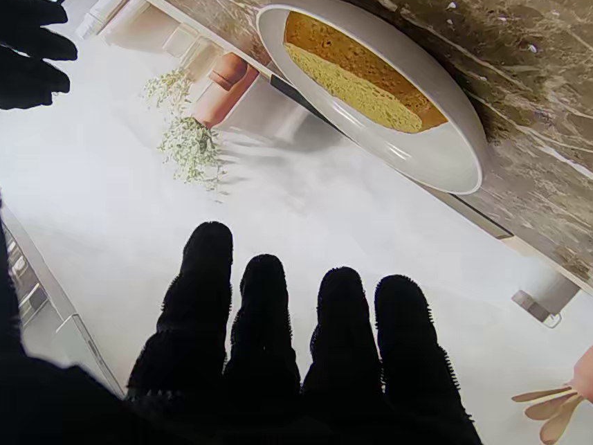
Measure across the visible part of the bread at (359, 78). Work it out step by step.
True span ~ 14.7 cm
Edges: (285, 27), (431, 127)
Span in pixels = sqrt((431 - 285)**2 + (127 - 27)**2) = 177 px
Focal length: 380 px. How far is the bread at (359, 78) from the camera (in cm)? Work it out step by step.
Distance from the camera = focal length * true span / span in pixels = 380 * 14.7 / 177 = 31.6 cm
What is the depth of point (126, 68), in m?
0.94
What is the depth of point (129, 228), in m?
0.81
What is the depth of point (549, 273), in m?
0.52
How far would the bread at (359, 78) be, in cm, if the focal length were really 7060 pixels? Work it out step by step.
Distance from the camera = focal length * true span / span in pixels = 7060 * 14.7 / 177 = 586.3 cm
